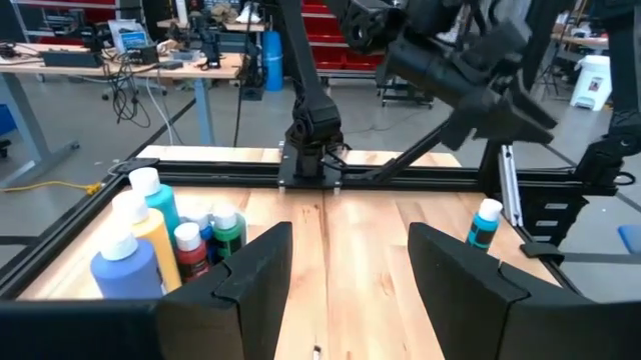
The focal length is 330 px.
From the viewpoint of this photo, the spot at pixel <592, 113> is 403.7 centimetres away.
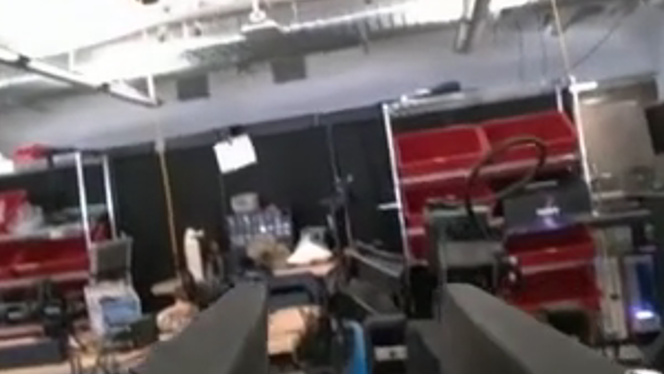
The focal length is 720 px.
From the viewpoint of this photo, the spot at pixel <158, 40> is 510.2 centimetres away.
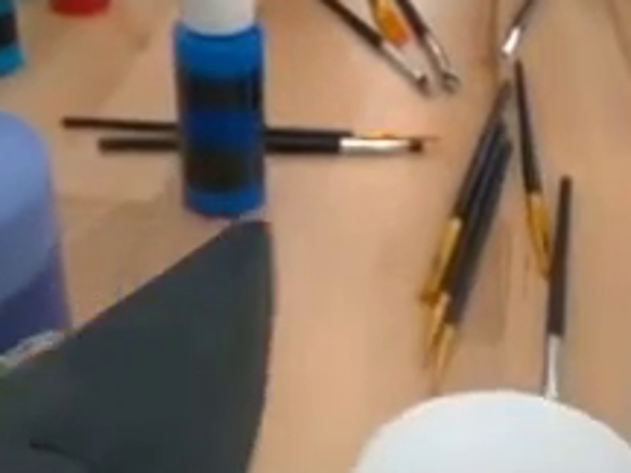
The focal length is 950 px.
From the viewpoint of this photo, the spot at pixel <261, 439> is 29.1 centimetres away.
